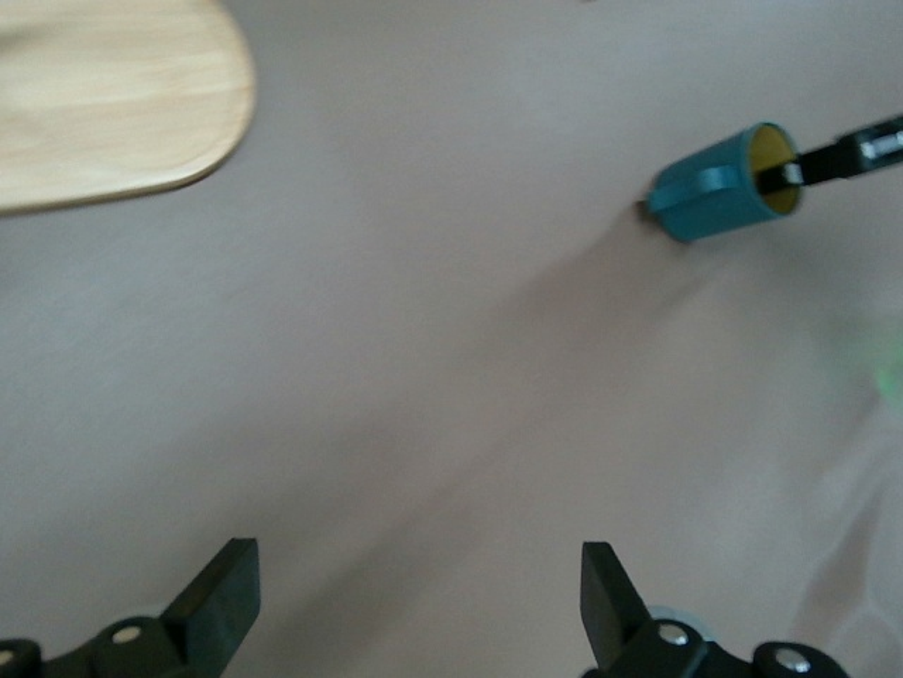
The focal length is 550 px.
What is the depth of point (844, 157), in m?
0.403
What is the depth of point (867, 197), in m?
0.701
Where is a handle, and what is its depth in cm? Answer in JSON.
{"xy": [713, 180], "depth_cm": 42.5}
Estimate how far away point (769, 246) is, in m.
0.587
